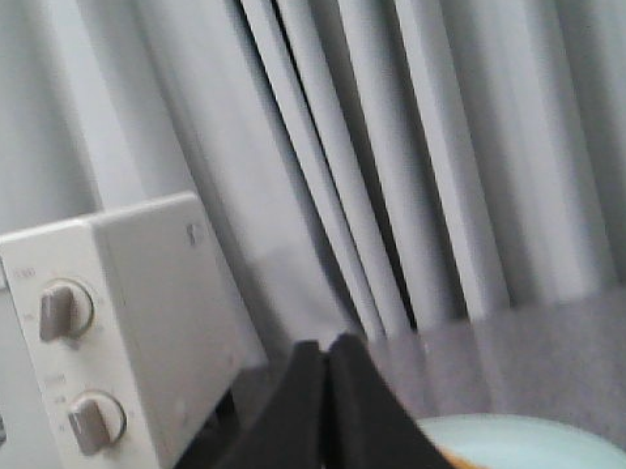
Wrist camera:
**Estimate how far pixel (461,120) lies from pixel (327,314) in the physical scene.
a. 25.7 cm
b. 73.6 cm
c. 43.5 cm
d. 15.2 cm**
a

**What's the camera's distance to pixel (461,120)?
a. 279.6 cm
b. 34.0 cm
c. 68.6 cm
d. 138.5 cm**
c

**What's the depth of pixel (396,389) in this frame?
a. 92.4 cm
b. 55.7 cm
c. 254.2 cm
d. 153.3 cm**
b

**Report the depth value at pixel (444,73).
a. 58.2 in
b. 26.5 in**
b

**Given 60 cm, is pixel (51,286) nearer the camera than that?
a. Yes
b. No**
a

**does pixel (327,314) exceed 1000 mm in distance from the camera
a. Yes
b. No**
b

